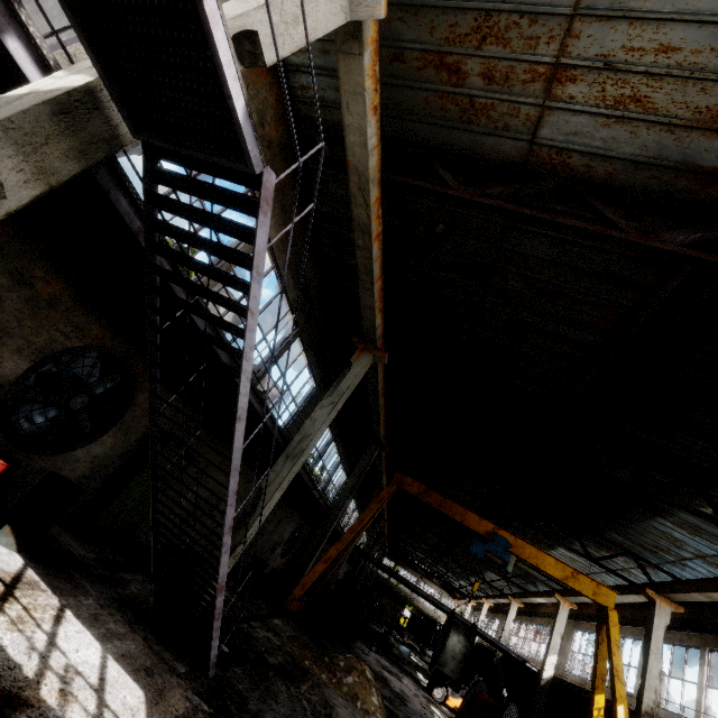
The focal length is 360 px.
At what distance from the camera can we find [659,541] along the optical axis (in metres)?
14.2

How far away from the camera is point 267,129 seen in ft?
26.0

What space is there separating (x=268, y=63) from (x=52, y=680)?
674cm

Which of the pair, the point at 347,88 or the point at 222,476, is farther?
the point at 222,476

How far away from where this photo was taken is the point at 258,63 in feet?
12.7

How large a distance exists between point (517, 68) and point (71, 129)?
20.9 ft

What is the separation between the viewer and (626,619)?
19703mm

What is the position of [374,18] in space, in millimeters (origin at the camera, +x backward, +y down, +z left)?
(-4582, -4346, -193)

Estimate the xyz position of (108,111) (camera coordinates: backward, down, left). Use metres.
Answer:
(-2.82, -1.94, 1.97)

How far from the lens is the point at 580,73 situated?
5438mm

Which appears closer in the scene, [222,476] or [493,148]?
[493,148]

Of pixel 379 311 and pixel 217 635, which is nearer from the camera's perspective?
pixel 217 635

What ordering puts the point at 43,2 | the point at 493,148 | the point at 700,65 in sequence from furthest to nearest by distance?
1. the point at 43,2
2. the point at 493,148
3. the point at 700,65

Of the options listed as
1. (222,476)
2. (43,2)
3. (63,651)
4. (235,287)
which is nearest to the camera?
(235,287)

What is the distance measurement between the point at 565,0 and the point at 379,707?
14.8m

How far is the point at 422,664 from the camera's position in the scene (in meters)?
30.0

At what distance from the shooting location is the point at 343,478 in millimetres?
27281

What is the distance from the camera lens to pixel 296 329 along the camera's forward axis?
12406 millimetres

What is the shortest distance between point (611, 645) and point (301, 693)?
451 inches

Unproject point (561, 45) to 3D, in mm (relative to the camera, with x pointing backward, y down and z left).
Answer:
(-5316, -4644, -2999)

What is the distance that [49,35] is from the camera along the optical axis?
275 centimetres

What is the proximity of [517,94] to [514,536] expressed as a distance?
15277 millimetres

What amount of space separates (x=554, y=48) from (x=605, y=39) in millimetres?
643
